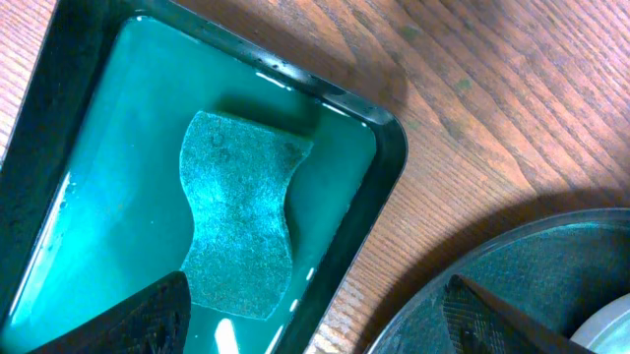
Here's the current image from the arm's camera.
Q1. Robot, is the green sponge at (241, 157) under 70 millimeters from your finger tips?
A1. no

